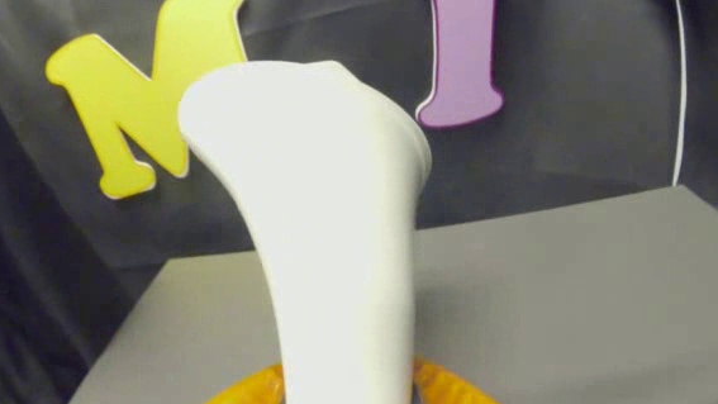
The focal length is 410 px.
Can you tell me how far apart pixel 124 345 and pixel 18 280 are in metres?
0.107

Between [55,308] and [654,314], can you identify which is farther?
[55,308]

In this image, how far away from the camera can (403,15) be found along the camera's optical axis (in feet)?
1.679

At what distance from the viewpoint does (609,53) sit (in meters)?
0.497

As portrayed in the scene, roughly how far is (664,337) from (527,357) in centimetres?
8.9

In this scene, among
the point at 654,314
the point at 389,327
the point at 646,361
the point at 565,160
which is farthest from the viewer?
the point at 565,160

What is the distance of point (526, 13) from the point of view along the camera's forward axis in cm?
51.5

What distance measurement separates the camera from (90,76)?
0.500m

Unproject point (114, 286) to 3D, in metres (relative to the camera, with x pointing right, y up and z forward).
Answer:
(-0.211, -0.085, 0.300)

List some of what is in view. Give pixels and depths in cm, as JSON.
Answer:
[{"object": "garment steamer", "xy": [331, 243], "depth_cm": 11.9}]

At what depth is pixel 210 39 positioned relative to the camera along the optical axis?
0.500 meters

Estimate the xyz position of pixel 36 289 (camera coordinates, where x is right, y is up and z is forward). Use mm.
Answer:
(-238, -75, 224)

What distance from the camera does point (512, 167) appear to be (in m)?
0.653

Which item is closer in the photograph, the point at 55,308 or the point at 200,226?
the point at 55,308

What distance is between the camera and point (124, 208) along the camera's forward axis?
0.616 m

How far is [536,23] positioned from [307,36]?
0.345 meters

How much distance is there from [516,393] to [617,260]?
0.149m

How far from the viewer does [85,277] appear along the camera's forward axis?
0.886 ft
